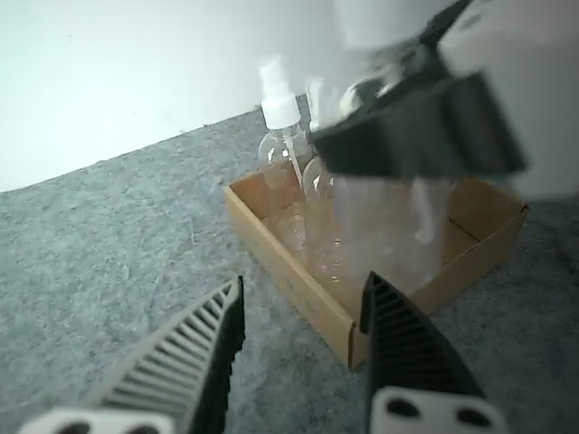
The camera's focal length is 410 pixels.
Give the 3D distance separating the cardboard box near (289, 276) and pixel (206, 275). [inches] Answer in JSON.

{"value_in": 3.0}

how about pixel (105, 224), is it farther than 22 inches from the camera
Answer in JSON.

{"value": false}

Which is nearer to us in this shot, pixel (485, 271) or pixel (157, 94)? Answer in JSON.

{"value": "pixel (485, 271)"}

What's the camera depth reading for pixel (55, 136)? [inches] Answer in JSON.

{"value_in": 16.3}

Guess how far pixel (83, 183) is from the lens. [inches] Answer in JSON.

{"value_in": 14.8}

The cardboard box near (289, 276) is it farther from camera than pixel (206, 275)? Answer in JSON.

{"value": false}

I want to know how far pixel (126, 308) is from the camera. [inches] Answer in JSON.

{"value_in": 11.1}

